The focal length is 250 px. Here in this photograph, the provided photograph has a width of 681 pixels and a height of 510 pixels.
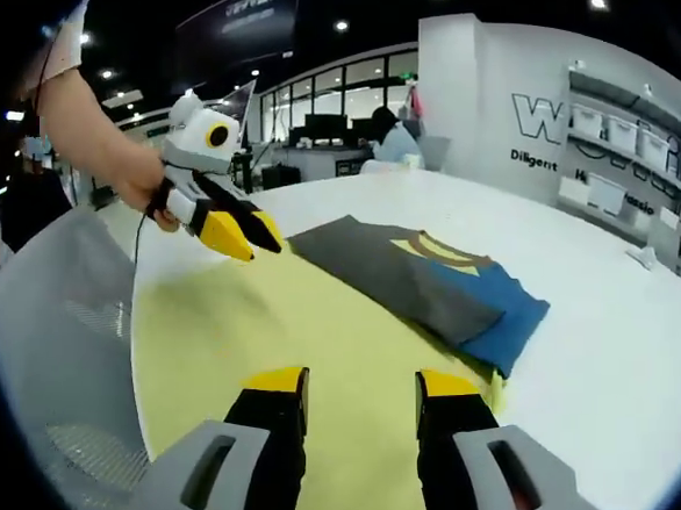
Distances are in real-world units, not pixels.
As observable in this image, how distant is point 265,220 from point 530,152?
2669 mm

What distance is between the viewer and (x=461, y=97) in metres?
1.909

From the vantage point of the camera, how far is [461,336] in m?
0.190

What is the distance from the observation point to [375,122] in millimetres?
2061

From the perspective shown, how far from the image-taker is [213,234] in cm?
17.8

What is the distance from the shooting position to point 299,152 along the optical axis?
2.501m

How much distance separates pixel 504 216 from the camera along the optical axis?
1.707ft

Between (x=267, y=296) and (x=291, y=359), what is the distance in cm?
9.2

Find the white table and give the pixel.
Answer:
(622,351)

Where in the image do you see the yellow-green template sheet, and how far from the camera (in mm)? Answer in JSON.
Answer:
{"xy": [285, 328], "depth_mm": 217}

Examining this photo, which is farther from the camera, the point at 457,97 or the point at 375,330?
the point at 457,97

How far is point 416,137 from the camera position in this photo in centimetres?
234.0

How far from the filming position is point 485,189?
0.815 m

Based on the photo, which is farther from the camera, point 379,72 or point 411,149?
point 379,72

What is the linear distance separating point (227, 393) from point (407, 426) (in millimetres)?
132

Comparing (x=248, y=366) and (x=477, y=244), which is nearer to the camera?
(x=248, y=366)

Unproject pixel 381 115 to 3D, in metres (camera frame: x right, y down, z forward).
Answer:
(0.358, -1.278, 1.973)

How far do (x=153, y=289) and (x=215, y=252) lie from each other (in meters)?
0.119

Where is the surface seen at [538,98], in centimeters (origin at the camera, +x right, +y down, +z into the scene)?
(189.9, -157.0, 143.5)
